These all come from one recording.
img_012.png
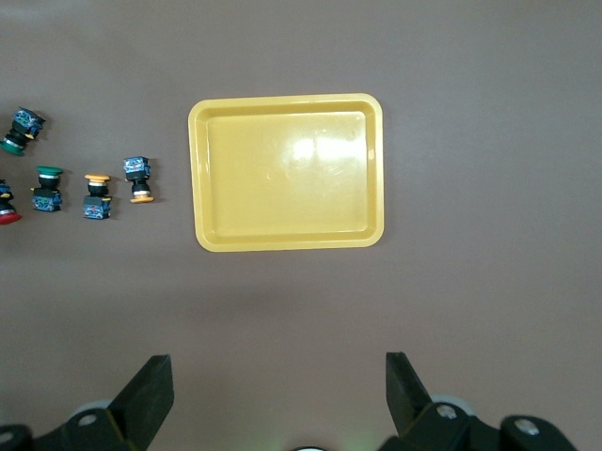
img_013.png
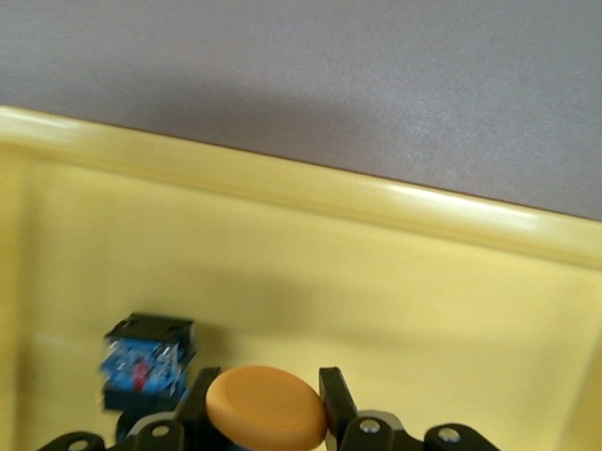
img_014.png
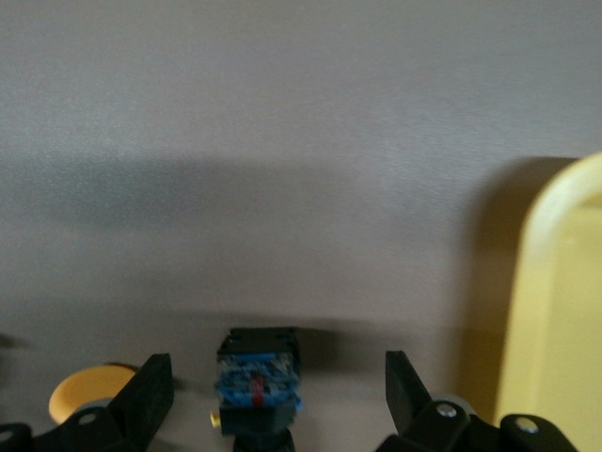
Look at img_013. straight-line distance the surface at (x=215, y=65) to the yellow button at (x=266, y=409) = 143 mm
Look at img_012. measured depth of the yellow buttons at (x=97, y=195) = 648 mm
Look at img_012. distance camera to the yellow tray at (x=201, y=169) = 644 mm
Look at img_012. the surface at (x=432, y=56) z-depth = 628 mm
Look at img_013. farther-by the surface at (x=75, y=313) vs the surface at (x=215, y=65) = 30 mm
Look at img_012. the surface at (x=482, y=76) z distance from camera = 629 mm
